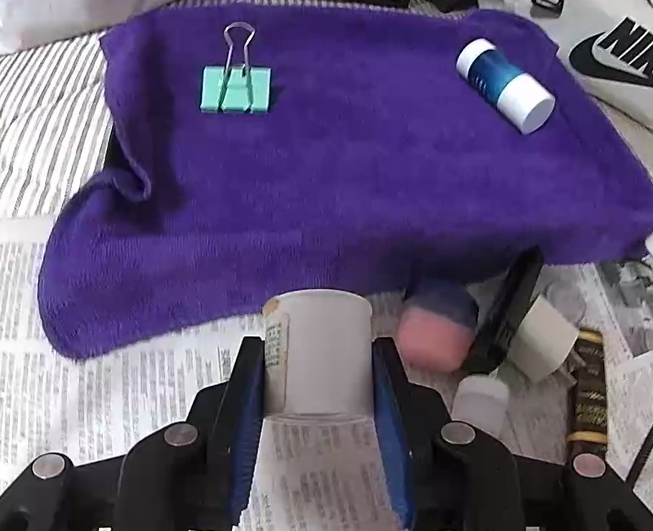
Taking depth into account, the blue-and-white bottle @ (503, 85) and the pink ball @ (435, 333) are 199 mm apart.
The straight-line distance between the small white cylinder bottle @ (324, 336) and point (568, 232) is 165 mm.
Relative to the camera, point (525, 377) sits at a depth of 196 mm.
